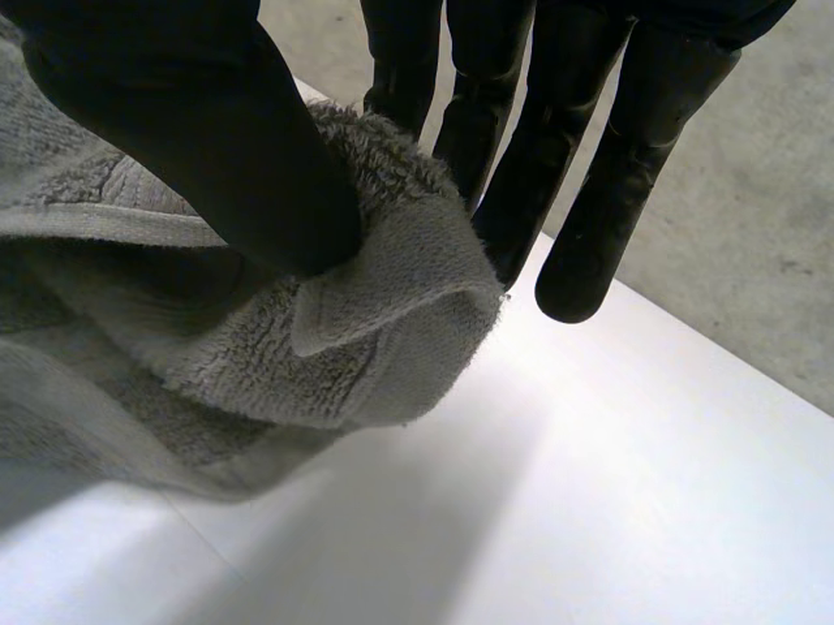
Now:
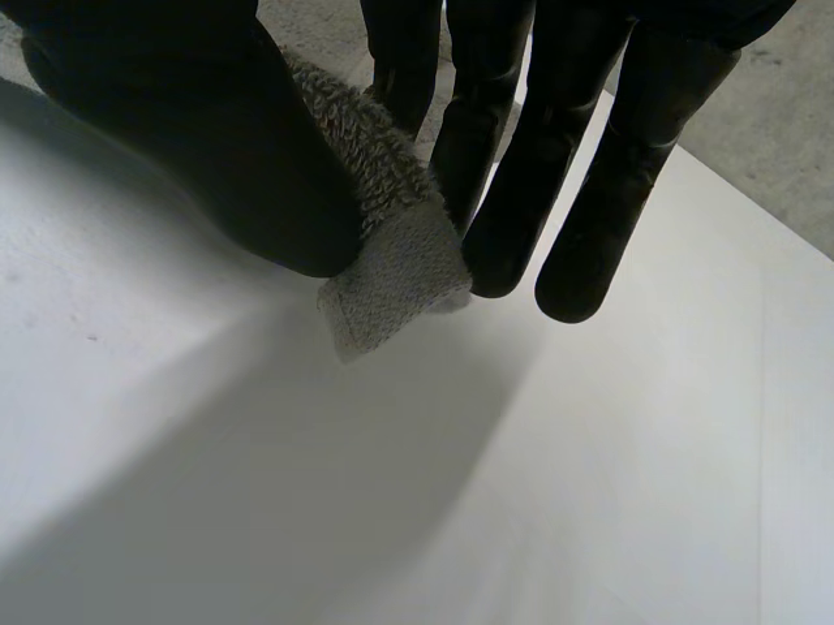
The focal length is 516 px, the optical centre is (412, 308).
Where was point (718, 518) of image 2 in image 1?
out of view
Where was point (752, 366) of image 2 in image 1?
out of view
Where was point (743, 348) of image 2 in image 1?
out of view
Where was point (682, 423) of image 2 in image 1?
out of view
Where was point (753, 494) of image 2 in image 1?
out of view
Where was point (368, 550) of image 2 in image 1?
out of view
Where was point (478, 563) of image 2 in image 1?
out of view
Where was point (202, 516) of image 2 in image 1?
out of view
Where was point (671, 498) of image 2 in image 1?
out of view
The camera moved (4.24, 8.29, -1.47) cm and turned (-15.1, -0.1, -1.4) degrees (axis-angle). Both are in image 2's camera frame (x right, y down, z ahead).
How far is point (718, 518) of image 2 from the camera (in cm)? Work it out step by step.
Match in image 1: out of view, so can't triangulate
Depth ≈ 24.1 cm
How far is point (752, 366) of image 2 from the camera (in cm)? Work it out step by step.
Match in image 1: out of view, so can't triangulate
Depth ≈ 33.1 cm
